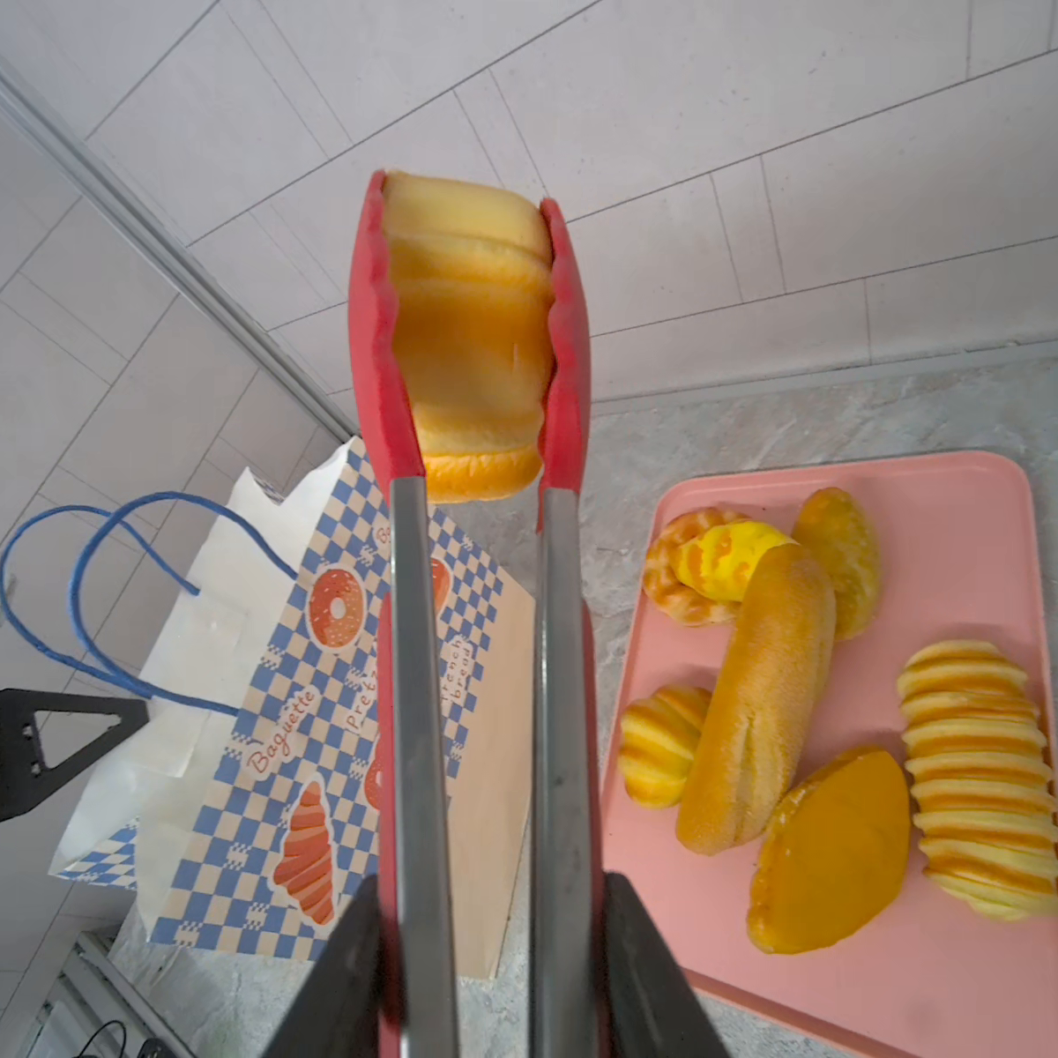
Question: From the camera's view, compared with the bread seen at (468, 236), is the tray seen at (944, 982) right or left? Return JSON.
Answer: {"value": "right"}

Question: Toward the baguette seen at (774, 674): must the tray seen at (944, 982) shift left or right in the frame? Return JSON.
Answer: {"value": "left"}

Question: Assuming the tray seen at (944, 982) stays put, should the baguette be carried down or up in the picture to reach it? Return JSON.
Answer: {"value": "down"}

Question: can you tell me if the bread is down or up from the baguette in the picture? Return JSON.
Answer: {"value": "up"}

